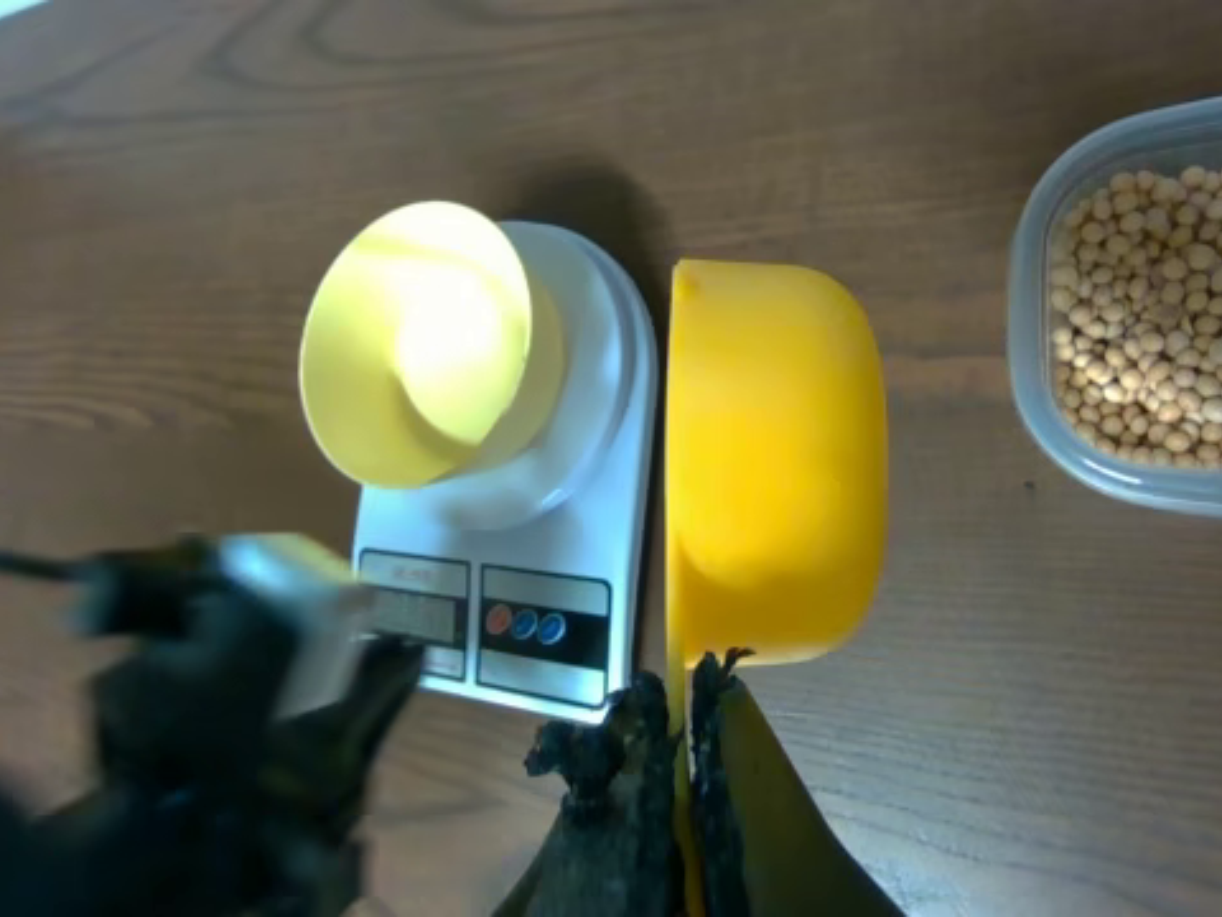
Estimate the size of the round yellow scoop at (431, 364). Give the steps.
Physical size ≈ 11.0 cm
Edge pixels: (382, 220), (467, 468)
Apparent size = sqrt((467 - 382)^2 + (468 - 220)^2) = 262 px
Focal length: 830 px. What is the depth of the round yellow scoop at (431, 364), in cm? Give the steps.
Depth = focal length * physical size / apparent size = 830 * 11.0 / 262 = 34.8 cm
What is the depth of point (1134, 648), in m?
0.285
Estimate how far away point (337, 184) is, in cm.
48.4
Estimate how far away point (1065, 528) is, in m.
0.300
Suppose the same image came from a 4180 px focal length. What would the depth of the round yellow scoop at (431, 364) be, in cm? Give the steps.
Depth = focal length * physical size / apparent size = 4180 * 11.0 / 262 = 175.5 cm
